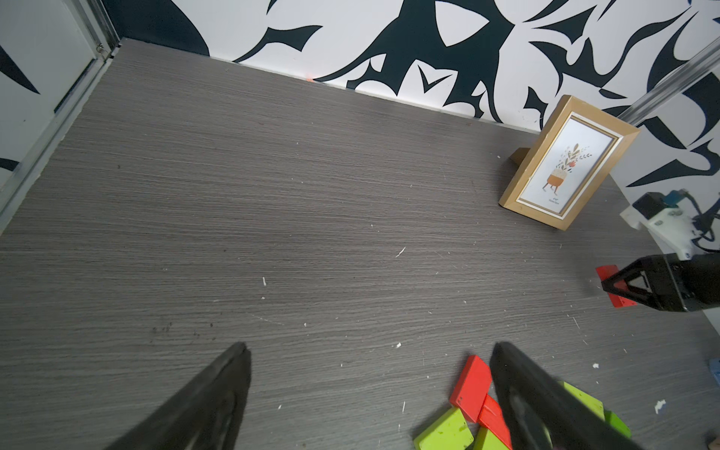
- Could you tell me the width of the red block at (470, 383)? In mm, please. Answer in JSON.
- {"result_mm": 37}
